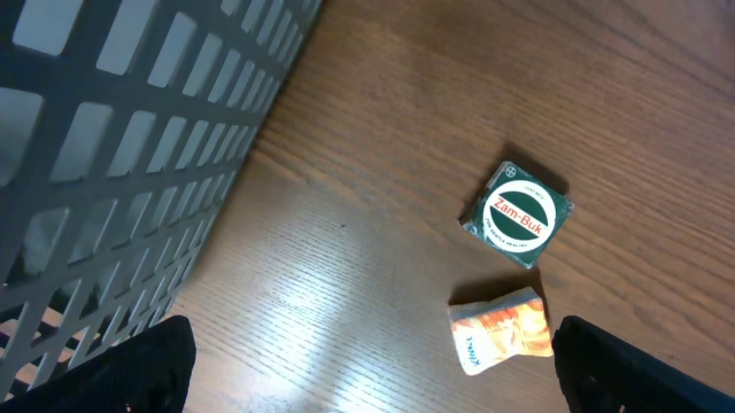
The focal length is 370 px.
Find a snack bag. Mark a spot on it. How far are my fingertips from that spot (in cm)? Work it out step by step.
Where the fingertips would meet: pixel (366, 339), depth: about 9.5 cm
Snack bag: pixel (498, 326), depth: about 28.8 cm
Ahead = object depth - fingertip depth = 28.8 - 9.5 = 19.3 cm
Right of the fingertips: about 10.1 cm
Down from the fingertips: about 5.9 cm
Total distance = sqrt(ahead^2 + right^2 + down^2) = sqrt(19.3^2 + 10.1^2 + 5.9^2) = 22.6 cm
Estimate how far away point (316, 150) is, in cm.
31.8
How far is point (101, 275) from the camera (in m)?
0.170
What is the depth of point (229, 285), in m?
0.336
